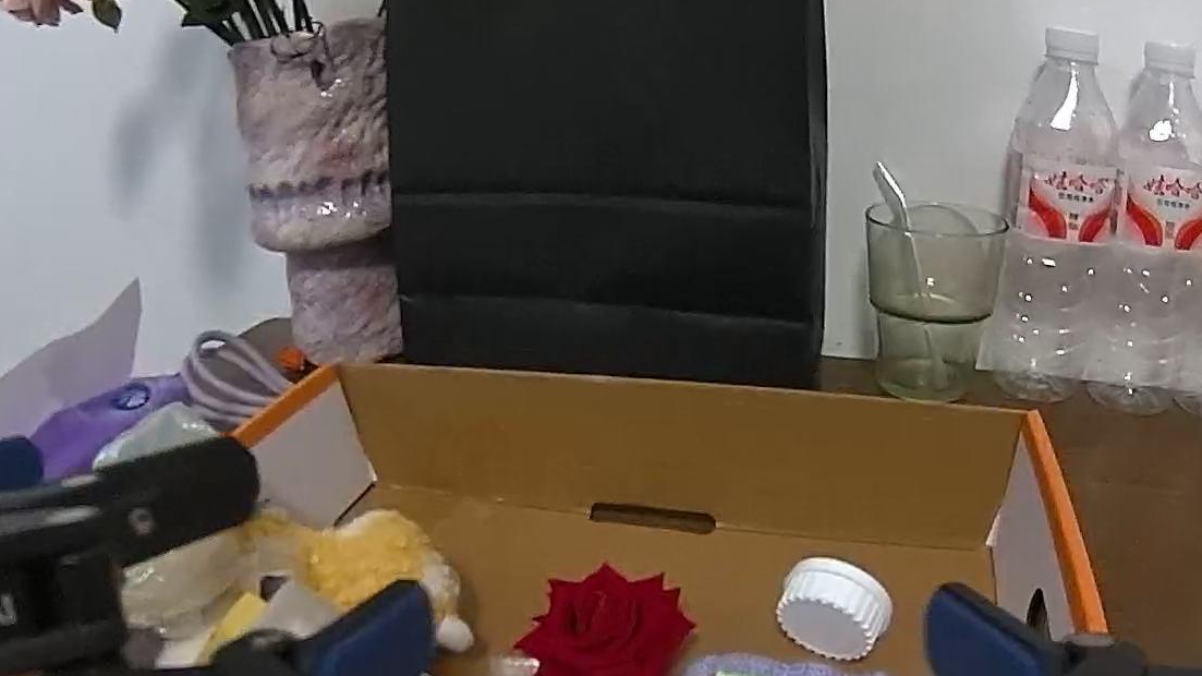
The black paper bag at pixel x=609, y=104 is fixed in place. Closer to the camera or farther from it: which way does the white cap at pixel x=839, y=607 have to go to reach it?
farther

To get the open cardboard box at pixel x=679, y=442 over to the yellow plush toy, would it have to go right or left in the image?
left

Hey, how would you shift the yellow plush toy at pixel x=373, y=548 so it ends up where the black paper bag at pixel x=609, y=104 is? Use the camera's left/right, up/down and forward/back. In inches, please. No need to be exact. Count right and up and forward as positive.
+3, +8, +5

Is the white cap at pixel x=839, y=607 down or up from the black paper bag at pixel x=609, y=104, going by the image?
down

With an aperture of 0.7 in, is the gripper wide enough for the white cap at pixel x=839, y=607?
No

